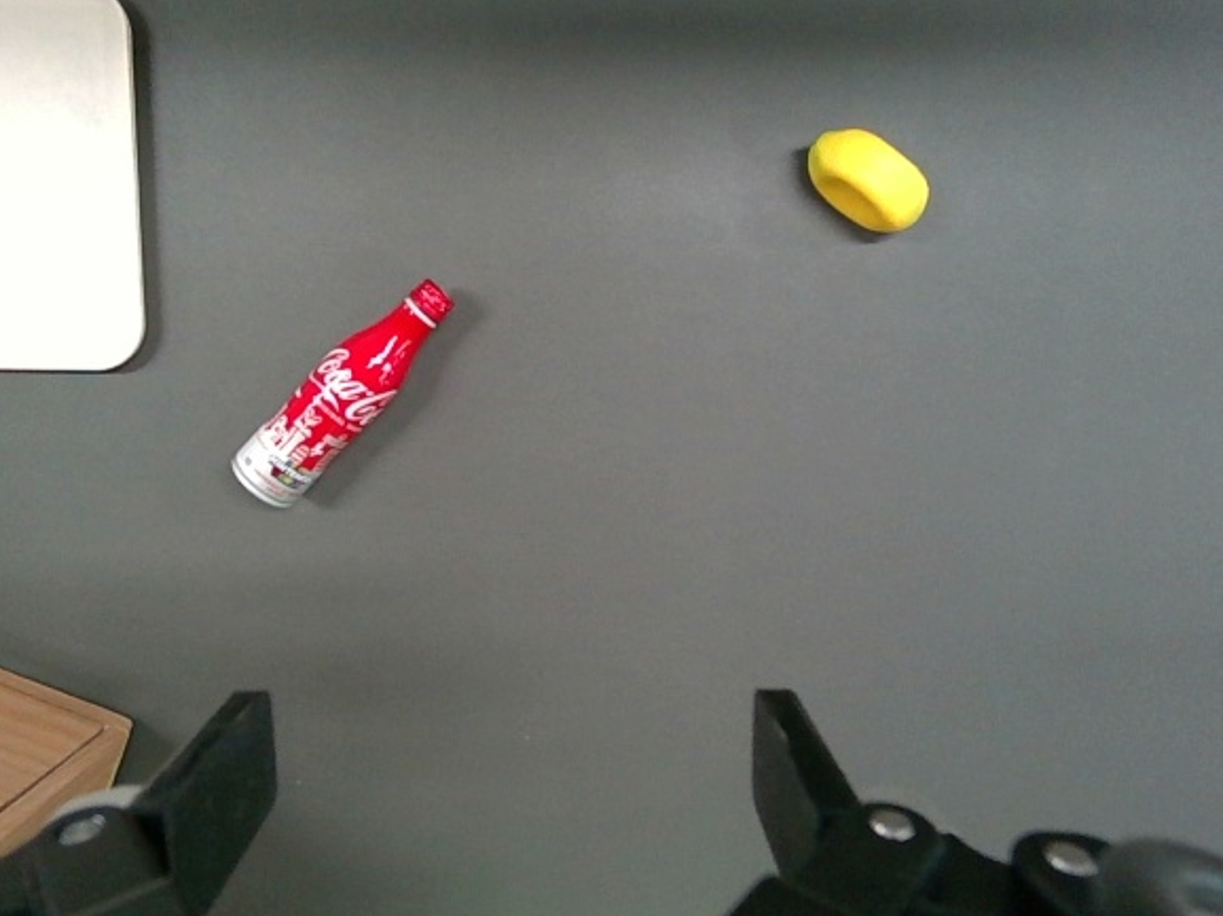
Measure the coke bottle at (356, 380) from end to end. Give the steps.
Actual size: about 19.2 cm
Endpoints: (251, 492), (443, 289)
Size in pixels = sqrt((443 - 251)^2 + (492 - 289)^2) = 279 px
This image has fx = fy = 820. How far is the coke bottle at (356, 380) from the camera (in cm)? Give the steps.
Depth = focal length * actual size / size in pixels = 820 * 19.2 / 279 = 56.4 cm
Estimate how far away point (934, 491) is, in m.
0.605
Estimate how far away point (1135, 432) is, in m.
0.600
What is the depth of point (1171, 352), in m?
0.594
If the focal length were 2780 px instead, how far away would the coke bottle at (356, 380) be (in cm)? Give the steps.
Depth = focal length * actual size / size in pixels = 2780 * 19.2 / 279 = 191.3 cm
